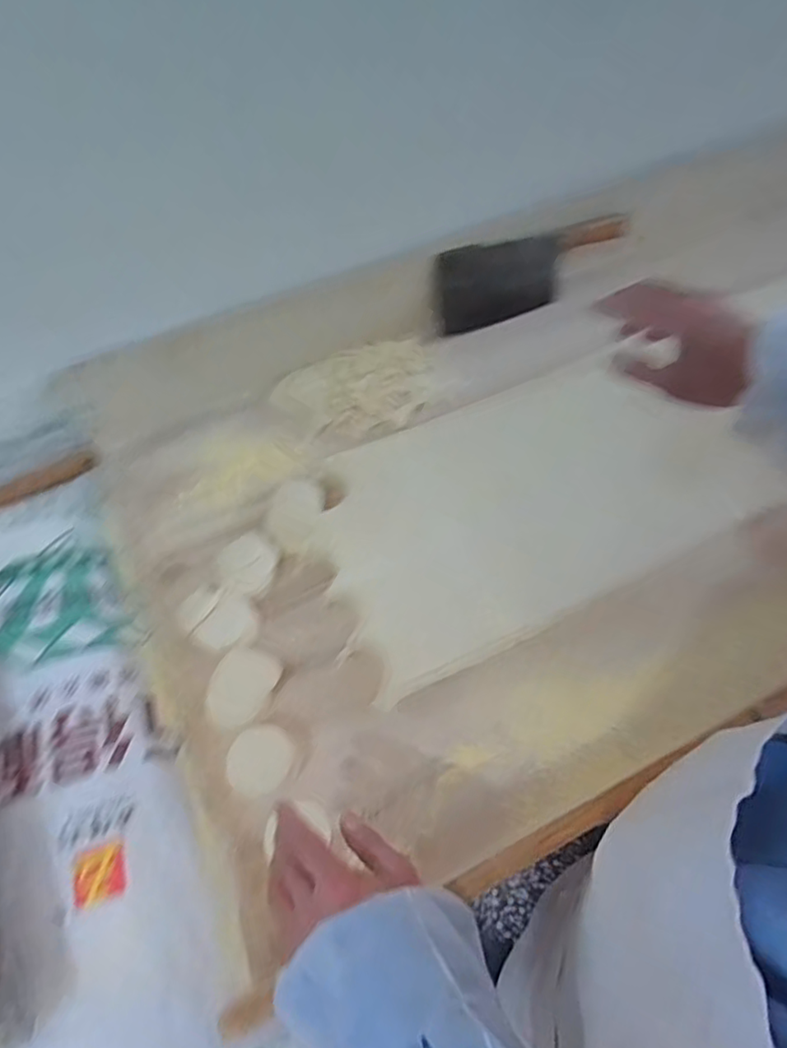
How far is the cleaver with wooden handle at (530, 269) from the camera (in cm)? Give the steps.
Edge pixels: (433, 272), (626, 231)
Real size: about 27.0 cm
Size in the image = sqrt((626 - 433)^2 + (272 - 231)^2) = 197 px
Focal length: about 610 px
Depth = focal length * real size / size in the image = 610 * 27.0 / 197 = 83.6 cm
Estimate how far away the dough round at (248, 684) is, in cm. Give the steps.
Edge pixels: (262, 651), (217, 728)
Real size: about 9.0 cm
Size in the image = sqrt((262 - 217)^2 + (728 - 651)^2) = 89 px
Depth = focal length * real size / size in the image = 610 * 9.0 / 89 = 61.7 cm
